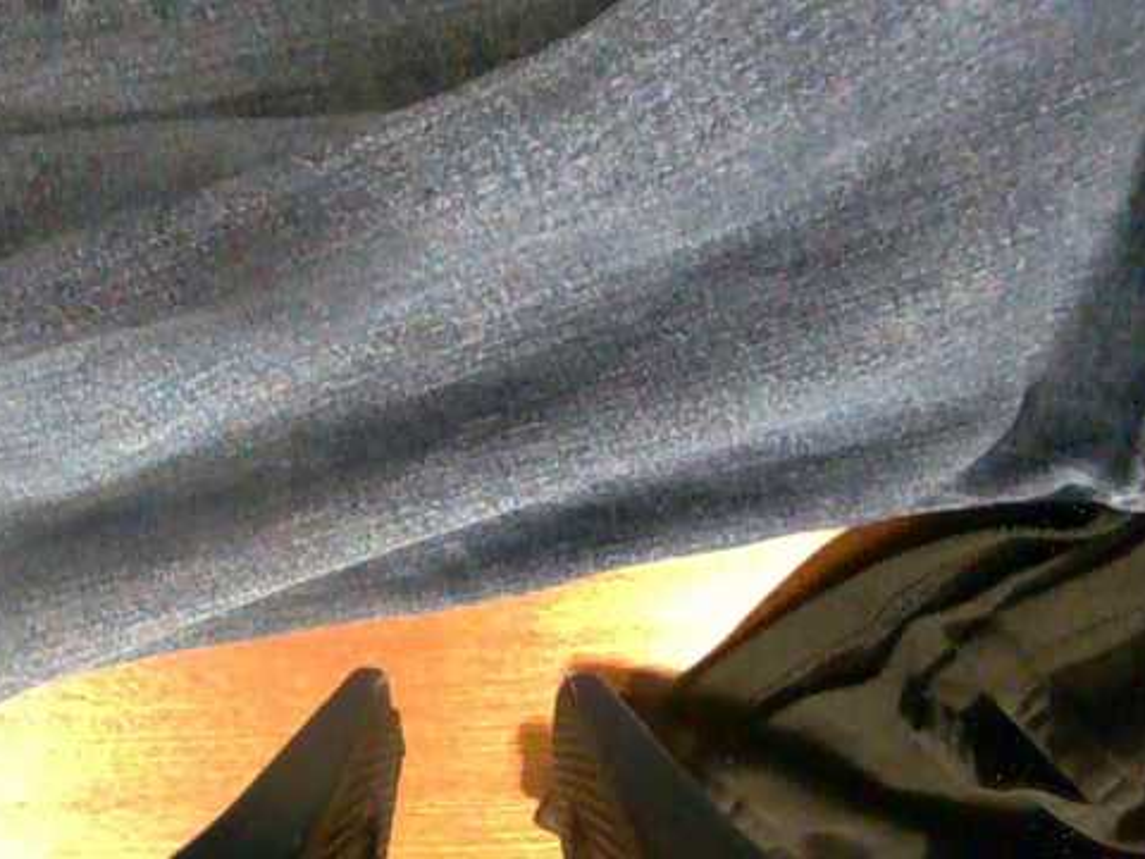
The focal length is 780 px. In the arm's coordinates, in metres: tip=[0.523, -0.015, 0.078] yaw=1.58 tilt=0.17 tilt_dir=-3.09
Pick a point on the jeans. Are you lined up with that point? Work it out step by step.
Jeans: pixel (282, 313)
Going straight down, the gripper lands at: (478, 509)
Offset right in the image: about -0.038 m
Offset up in the image: about 0.040 m
Image right, in the arm's axes = (cos(yaw), sin(yaw)) = (cos(1.58), sin(1.58)) = (-0.009, 1.000)
Image up, in the arm's axes = (-sin(yaw), cos(yaw)) = (-1.000, -0.009)
Move = offset right * image right + offset up * image up = -0.038 * (-0.009, 1.000) + 0.040 * (-1.000, -0.009) = (-0.040, -0.038) m
New position = tip + move = (0.523, -0.015) + (-0.040, -0.038) = (0.483, -0.053) m
Distance to move = sqrt((-0.040)^2 + (-0.038)^2) = 0.055 m
Lined up (within 0.02 m)? 0.055 >= 0.02, so no
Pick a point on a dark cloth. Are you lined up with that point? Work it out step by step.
Dark cloth: pixel (983, 707)
Going straight down, the gripper lands at: (478, 509)
Offset right in the image: about 0.120 m
Offset up in the image: about -0.052 m
Image right, in the arm's axes = (cos(yaw), sin(yaw)) = (cos(1.58), sin(1.58)) = (-0.009, 1.000)
Image up, in the arm's axes = (-sin(yaw), cos(yaw)) = (-1.000, -0.009)
Move = offset right * image right + offset up * image up = 0.120 * (-0.009, 1.000) + (-0.052) * (-1.000, -0.009) = (0.051, 0.120) m
New position = tip + move = (0.523, -0.015) + (0.051, 0.120) = (0.574, 0.105) m
Distance to move = sqrt(0.051^2 + 0.120^2) = 0.130 m
Lined up (within 0.02 m)? 0.130 >= 0.02, so no
